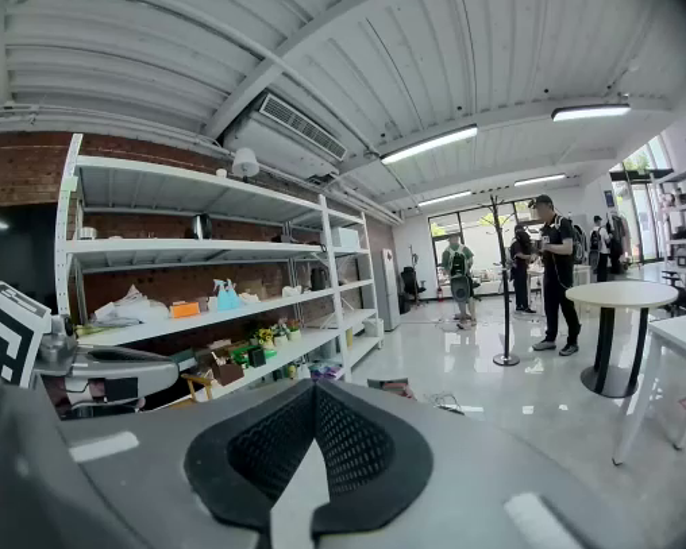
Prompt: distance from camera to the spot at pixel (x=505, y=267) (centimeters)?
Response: 180 centimeters

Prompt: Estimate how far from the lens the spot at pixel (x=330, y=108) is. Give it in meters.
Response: 1.86 meters

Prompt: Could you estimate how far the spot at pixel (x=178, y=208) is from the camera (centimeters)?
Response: 127 centimeters

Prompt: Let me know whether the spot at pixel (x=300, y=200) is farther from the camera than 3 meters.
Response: nope

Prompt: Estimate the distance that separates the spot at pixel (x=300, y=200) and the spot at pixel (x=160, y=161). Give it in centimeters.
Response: 128 centimeters

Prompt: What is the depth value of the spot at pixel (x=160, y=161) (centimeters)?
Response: 122 centimeters

